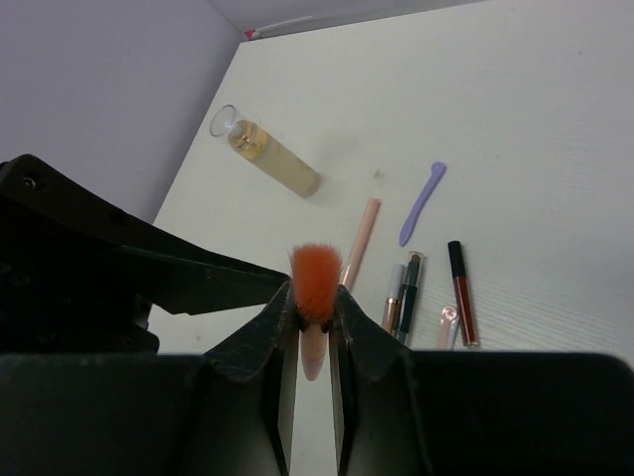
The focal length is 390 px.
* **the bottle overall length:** 16.7 centimetres
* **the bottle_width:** 4.0 centimetres
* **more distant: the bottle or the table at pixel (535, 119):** the bottle
